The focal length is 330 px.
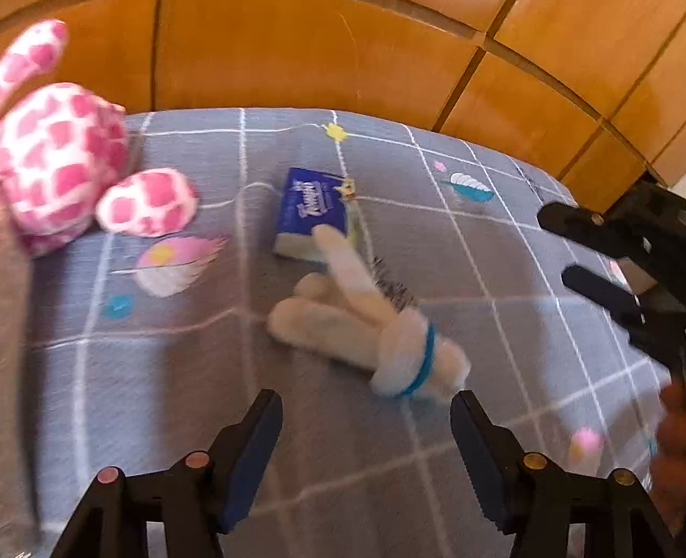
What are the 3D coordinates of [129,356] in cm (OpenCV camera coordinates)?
(-12.0, 4.0, 15.1)

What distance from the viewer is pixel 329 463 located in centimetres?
15.2

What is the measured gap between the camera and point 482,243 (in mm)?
305

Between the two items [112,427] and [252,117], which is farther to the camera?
[252,117]

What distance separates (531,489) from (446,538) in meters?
0.128

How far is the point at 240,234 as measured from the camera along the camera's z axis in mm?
218

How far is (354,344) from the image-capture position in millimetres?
177

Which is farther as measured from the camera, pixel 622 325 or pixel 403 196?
pixel 403 196

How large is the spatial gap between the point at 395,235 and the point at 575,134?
548 mm

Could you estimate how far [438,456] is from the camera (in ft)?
0.552

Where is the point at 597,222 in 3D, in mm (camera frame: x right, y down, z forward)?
(115, -29, 115)

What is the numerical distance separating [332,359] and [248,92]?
1.095 ft

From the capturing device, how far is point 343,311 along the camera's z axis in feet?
0.606

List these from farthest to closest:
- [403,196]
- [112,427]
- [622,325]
1. [403,196]
2. [622,325]
3. [112,427]

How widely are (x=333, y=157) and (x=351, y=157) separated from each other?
0.76 inches

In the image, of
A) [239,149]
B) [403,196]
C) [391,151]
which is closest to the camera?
[239,149]

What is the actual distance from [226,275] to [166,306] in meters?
0.044

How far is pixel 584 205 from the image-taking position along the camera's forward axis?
722 mm

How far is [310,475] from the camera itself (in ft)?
0.476

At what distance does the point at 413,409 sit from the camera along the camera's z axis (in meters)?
0.184

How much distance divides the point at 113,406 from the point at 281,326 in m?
0.109

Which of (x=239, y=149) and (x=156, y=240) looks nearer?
(x=156, y=240)

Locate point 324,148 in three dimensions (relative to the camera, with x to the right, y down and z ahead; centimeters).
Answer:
(-2.0, -13.2, 31.2)
